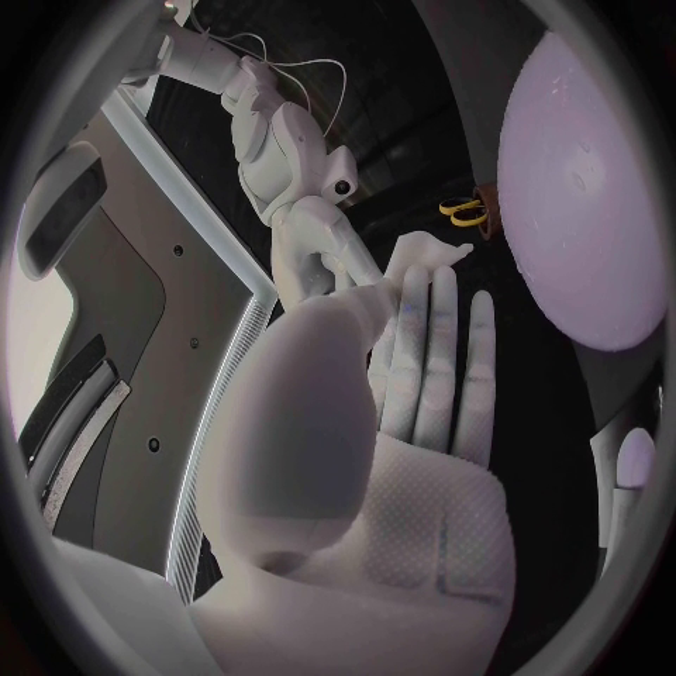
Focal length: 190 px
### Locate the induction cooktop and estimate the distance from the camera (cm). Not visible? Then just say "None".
None

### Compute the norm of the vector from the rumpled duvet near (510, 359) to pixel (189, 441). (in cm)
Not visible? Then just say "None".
None

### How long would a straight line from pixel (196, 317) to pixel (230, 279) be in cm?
34.8 cm

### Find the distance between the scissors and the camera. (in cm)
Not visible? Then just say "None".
25.7 cm

